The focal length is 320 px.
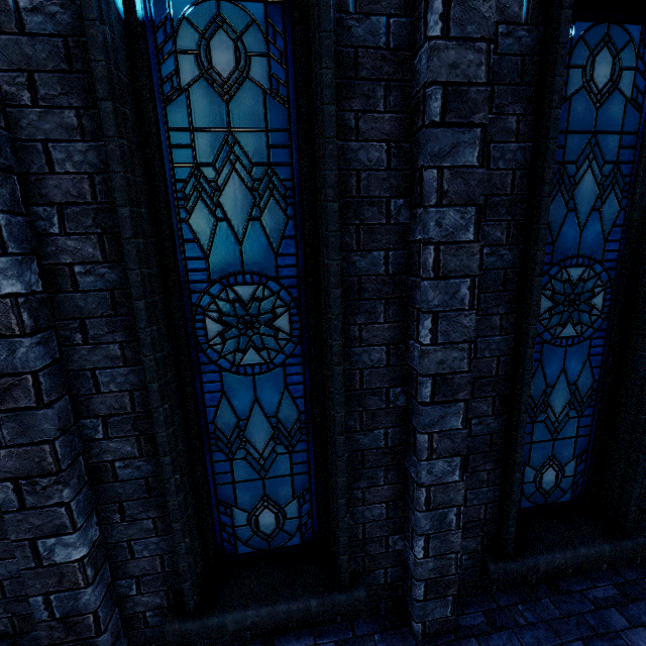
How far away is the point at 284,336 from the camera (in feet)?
9.00

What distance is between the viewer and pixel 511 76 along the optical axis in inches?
91.7

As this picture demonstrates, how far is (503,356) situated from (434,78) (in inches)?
85.7

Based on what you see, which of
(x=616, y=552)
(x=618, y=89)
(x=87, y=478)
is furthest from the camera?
(x=616, y=552)

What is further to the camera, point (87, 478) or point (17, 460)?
point (87, 478)

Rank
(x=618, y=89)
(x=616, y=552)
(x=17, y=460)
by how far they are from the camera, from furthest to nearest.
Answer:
1. (x=616, y=552)
2. (x=618, y=89)
3. (x=17, y=460)

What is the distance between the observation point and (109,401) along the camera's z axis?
241cm

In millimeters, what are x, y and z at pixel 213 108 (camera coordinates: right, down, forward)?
(-783, -1533, 2309)

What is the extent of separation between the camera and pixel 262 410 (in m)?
2.86

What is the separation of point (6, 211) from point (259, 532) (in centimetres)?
320

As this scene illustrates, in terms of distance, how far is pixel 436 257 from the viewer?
2.26 metres

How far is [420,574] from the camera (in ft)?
9.38

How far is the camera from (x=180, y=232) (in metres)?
2.45

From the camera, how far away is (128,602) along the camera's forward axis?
280cm

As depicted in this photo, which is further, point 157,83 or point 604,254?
point 604,254

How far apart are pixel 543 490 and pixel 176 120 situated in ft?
16.1

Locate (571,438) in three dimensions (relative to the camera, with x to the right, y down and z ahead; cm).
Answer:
(264, 123, 343)

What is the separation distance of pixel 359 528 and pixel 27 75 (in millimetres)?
4122

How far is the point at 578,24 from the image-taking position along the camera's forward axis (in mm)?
2547

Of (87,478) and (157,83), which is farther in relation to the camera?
(87,478)

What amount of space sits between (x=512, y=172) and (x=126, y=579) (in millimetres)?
4588

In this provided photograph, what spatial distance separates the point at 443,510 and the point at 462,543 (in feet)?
2.79

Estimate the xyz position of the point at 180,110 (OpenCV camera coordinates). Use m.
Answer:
(-1.01, -1.50, 2.28)
